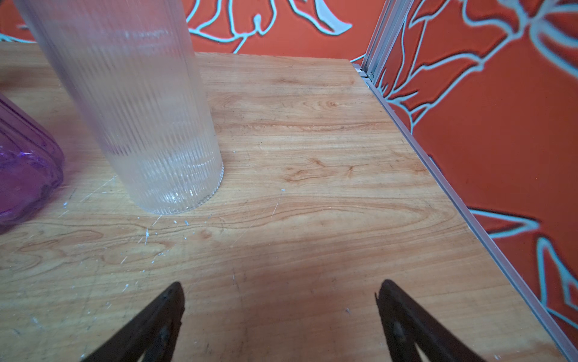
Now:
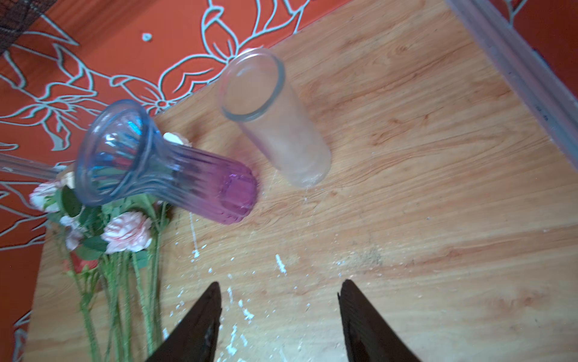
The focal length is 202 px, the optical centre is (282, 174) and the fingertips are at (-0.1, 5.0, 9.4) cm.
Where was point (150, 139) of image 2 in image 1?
out of view
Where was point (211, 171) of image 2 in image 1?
out of view
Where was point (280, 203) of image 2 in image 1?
[89, 231]
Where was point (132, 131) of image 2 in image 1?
out of view
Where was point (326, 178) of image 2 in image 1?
[203, 207]
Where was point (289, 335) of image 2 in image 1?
out of view
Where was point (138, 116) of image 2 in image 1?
out of view
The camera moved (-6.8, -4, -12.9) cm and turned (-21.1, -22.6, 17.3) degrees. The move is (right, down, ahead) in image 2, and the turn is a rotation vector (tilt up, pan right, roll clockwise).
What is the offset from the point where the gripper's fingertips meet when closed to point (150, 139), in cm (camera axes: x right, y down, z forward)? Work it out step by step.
In image 1: out of view, so can't triangulate
Depth ~ 18.3 cm
Right of the camera ~ -11.9 cm
Down from the camera ~ -3.0 cm
From the fingertips = (right, down, depth) - fingertips = (-11.9, -3.0, 18.3) - (-0.1, 5.0, 9.4) = (-11.8, -8.0, 8.9) cm
Between the fingers? no
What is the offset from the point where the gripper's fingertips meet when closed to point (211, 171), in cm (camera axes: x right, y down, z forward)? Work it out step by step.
In image 1: out of view, so can't triangulate
Depth ~ 29.5 cm
Right of the camera ~ -10.2 cm
Down from the camera ~ -0.5 cm
From the fingertips = (right, down, depth) - fingertips = (-10.2, -0.5, 29.5) - (-0.1, 5.0, 9.4) = (-10.1, -5.5, 20.1) cm
Between the fingers? no
